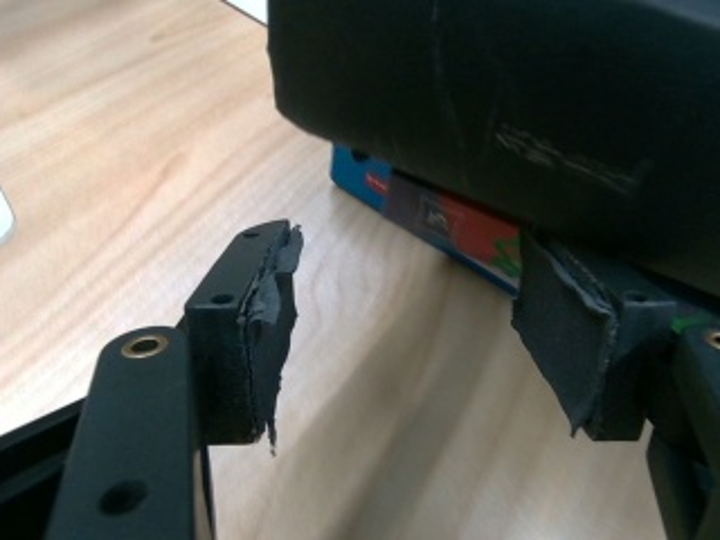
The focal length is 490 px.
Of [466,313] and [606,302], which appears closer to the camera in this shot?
[606,302]

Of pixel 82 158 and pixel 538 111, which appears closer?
pixel 538 111

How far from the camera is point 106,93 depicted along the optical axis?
0.621 feet

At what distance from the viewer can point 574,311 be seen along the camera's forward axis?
0.08 metres

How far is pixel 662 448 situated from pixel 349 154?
11.4cm

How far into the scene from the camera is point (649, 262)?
8.0cm

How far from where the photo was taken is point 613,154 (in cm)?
7.1

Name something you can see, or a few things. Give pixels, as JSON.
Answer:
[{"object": "blue book", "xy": [379, 183]}]

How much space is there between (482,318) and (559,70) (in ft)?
0.29

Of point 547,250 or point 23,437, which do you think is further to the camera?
point 547,250

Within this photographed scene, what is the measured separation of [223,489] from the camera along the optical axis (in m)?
0.11

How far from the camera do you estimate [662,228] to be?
0.244 feet

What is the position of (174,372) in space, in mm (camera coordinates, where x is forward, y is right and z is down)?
(66, -25, 14)

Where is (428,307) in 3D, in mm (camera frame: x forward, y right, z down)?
(144, 20, 11)

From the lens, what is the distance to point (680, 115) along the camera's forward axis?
6.3 cm

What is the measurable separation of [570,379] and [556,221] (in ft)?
0.09

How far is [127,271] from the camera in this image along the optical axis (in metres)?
0.14
